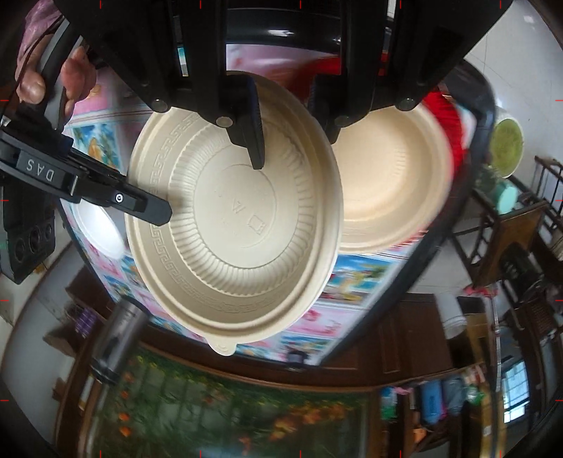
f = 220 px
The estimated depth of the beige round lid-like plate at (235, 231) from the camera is 0.141 m.
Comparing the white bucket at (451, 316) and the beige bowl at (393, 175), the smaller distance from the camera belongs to the beige bowl.
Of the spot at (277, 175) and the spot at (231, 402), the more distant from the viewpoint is the spot at (231, 402).
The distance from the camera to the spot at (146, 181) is 0.133 m.
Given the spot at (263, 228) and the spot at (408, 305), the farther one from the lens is the spot at (408, 305).
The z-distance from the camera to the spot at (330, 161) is 0.081 m.
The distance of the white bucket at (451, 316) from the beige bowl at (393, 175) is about 1.874 m.
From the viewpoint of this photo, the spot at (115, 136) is 0.223 m away.
